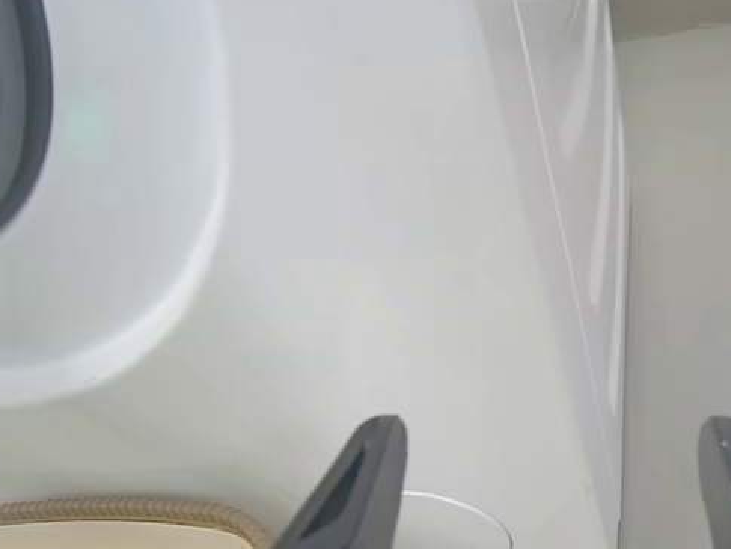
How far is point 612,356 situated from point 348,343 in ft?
0.673

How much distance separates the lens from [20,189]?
324 millimetres

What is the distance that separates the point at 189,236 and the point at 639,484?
1.108 ft

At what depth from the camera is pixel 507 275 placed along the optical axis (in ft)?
0.869

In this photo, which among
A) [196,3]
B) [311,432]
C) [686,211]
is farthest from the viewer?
[686,211]

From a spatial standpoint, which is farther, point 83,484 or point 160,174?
point 83,484

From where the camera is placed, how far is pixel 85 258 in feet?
1.120

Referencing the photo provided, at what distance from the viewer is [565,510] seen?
1.216 feet

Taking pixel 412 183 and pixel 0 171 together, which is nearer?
pixel 412 183

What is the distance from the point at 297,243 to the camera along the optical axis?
0.279 m

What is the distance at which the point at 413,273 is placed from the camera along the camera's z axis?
0.902ft

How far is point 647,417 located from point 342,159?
361 mm

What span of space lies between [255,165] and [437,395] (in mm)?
129

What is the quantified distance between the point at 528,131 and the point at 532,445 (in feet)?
0.530

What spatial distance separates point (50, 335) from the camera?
0.384 meters

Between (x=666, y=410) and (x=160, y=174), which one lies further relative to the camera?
(x=666, y=410)

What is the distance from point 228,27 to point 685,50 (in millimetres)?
791

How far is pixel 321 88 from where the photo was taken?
23.1cm

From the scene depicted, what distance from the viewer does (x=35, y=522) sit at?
1.546 feet

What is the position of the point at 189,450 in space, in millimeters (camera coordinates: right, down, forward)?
(-87, 91, 402)

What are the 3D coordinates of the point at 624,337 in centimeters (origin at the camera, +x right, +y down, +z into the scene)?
(20.0, 4.8, 54.2)

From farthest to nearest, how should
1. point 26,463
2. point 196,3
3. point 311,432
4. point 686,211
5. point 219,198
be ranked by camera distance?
point 686,211 → point 26,463 → point 311,432 → point 219,198 → point 196,3

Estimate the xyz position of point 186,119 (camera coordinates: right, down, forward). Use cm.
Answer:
(-5.8, -5.2, 27.2)
